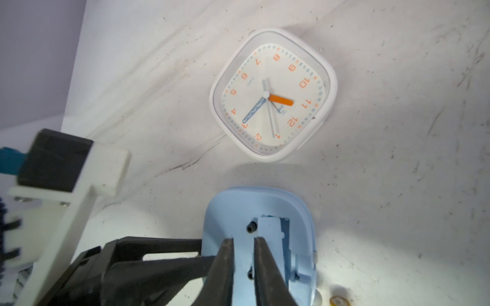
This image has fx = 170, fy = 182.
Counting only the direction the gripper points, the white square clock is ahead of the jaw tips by 8.5 centimetres.
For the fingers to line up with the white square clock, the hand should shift 2.5 centimetres to the right.
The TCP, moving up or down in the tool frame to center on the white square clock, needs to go 6.2 centimetres up.
